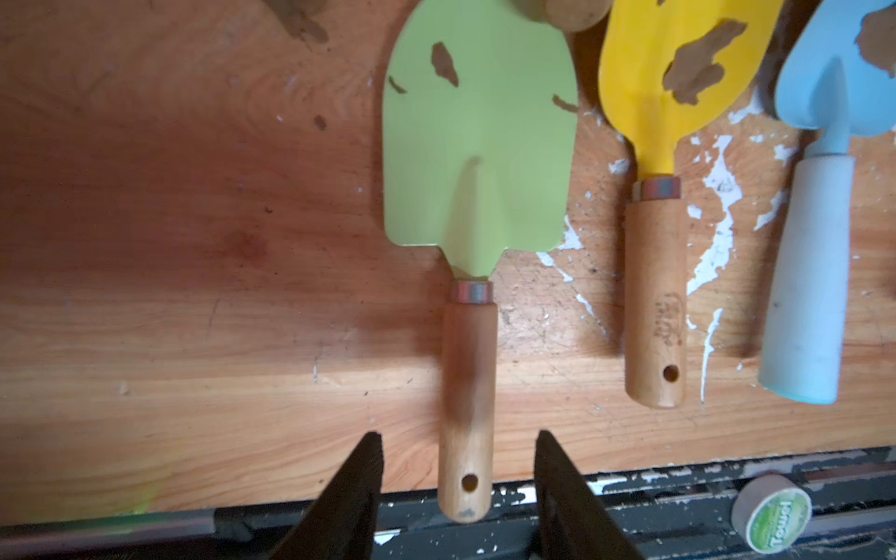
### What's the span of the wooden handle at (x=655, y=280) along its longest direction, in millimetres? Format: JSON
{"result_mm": 79}

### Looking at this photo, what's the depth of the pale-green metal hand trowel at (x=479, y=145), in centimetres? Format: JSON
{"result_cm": 12.6}

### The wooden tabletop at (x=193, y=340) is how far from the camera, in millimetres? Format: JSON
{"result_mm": 128}

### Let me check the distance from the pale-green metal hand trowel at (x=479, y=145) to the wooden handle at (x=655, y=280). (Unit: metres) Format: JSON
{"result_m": 0.087}

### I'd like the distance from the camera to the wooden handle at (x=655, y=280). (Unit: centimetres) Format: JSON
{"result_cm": 12.6}

